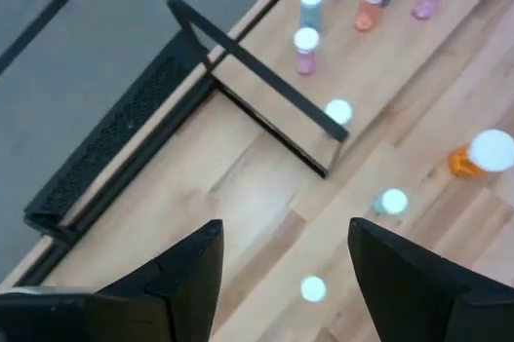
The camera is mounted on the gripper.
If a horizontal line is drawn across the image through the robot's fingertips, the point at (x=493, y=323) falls below it.
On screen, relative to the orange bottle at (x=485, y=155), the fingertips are lower.
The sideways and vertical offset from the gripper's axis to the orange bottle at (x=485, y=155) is 23.2 centimeters to the right and 3.4 centimeters down.
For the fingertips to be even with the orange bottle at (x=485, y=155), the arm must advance 22.5 centimeters.
